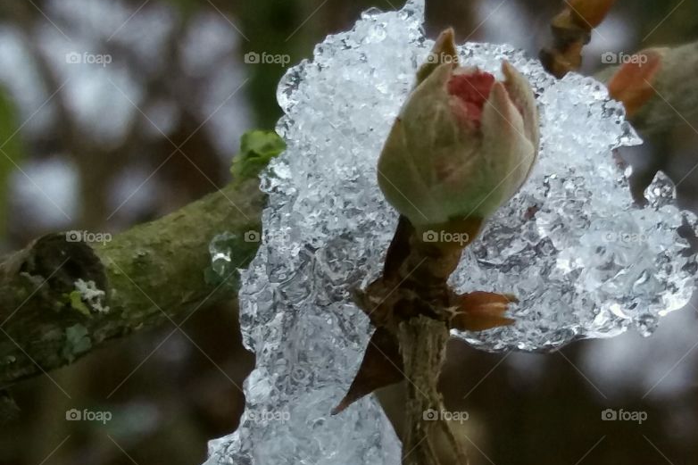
What depth does the camera see the bud on twig at pixel [459, 141] at? I need it in cm. Digits only.
9.0
width of the bud on twig at pixel [459, 141]? I need it in cm. Digits only.
1.1
Could you tell me how far apart the bud on twig at pixel [459, 141] and the clear ice chunk at pixel [307, 335] really are? I need it in cm. Digits only.
2.3
Give the depth of the clear ice chunk at pixel [307, 335] relative to the camera. I need it in cm. Digits only.
10.7
